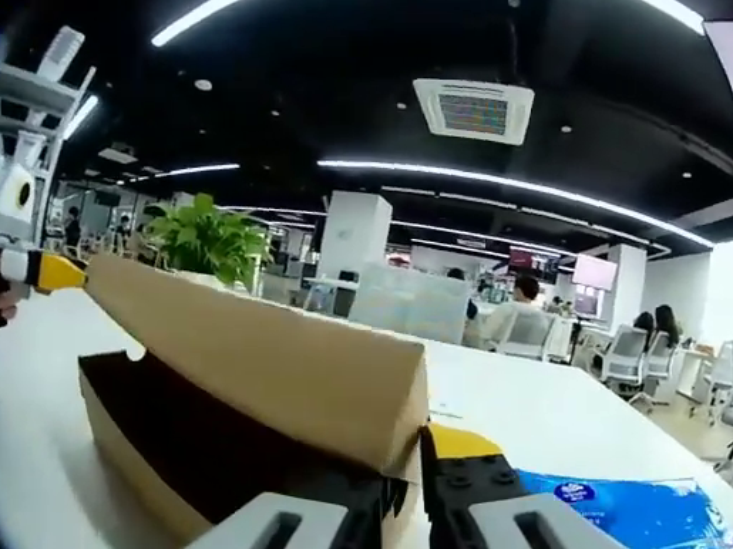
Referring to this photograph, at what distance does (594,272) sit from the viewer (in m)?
2.76

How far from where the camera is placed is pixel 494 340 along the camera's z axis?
2310 mm

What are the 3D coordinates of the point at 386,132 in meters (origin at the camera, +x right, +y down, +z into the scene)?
(0.204, -1.672, 3.254)

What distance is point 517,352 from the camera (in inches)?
87.26

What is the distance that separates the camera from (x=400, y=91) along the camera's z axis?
242.1 cm

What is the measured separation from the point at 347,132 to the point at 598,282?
11.525 ft

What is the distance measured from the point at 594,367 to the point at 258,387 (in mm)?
3300

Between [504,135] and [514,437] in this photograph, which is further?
[504,135]

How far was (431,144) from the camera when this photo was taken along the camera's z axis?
332.2 centimetres

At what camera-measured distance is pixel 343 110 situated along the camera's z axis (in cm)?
291.3

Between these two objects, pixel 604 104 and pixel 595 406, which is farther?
pixel 604 104

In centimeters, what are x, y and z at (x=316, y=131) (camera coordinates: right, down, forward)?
(-66.1, -181.2, 346.9)

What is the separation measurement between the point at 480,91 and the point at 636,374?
294.9cm

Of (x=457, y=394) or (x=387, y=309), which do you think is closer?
(x=457, y=394)

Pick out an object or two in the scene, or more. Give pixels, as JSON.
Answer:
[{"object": "plain brown cardboard shoe box", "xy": [258, 384]}]

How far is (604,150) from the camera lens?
2214mm

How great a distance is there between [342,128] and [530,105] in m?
2.19

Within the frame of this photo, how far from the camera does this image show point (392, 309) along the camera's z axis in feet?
3.91
